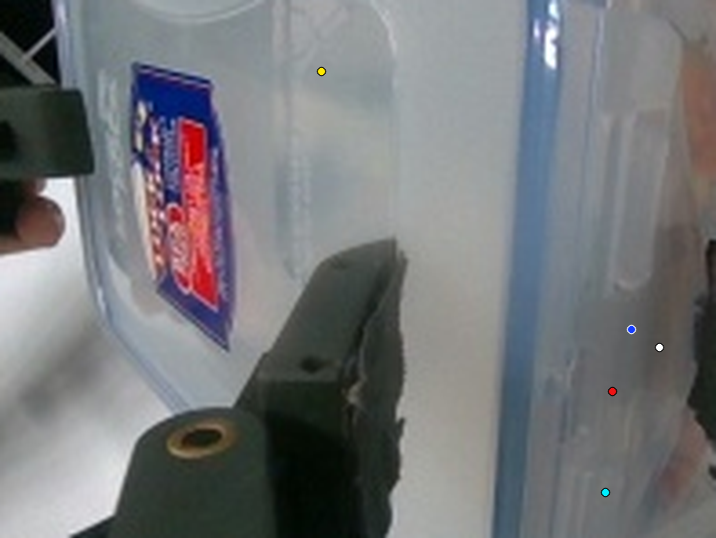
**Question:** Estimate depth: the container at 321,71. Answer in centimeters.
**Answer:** Estimated at 10.7 cm.

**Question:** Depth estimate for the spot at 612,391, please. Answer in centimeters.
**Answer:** 8.6 cm or so.

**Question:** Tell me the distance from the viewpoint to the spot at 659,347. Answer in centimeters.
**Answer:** Roughly 9.2 cm from the viewpoint.

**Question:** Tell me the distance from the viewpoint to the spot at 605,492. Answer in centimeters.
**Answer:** About 9.1 cm from the camera.

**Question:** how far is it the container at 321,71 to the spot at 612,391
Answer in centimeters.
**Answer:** Approximately 5.6 cm.

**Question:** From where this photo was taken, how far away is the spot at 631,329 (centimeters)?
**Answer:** Roughly 8.5 cm from the viewpoint.

